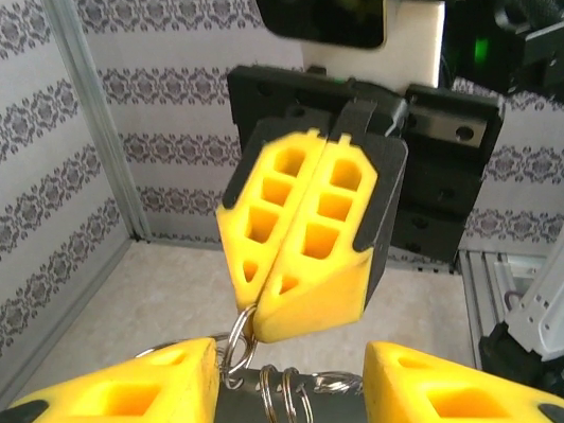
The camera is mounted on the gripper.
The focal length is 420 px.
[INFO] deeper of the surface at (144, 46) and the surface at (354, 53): the surface at (144, 46)
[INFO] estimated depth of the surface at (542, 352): 0.469 meters
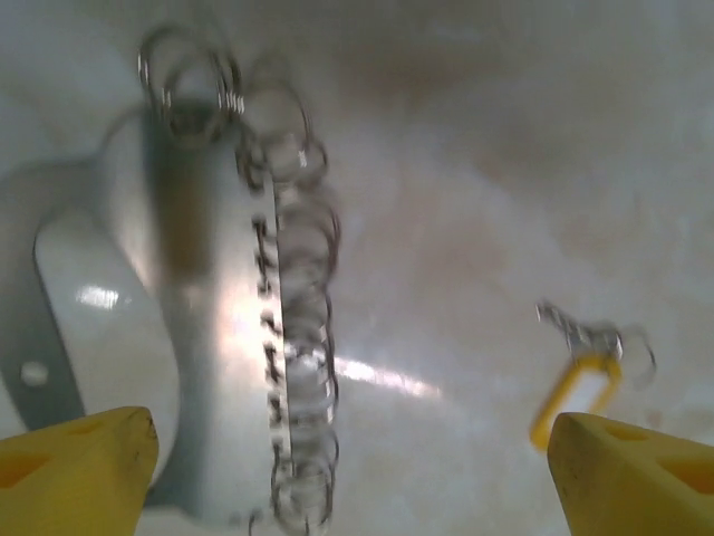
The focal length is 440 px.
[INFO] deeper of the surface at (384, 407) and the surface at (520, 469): the surface at (520, 469)
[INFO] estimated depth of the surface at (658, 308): 0.161 meters
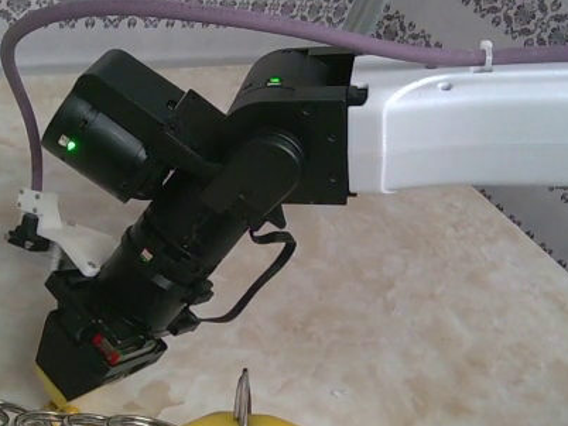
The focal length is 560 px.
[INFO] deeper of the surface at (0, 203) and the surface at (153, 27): the surface at (153, 27)
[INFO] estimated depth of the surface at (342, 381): 0.482 meters
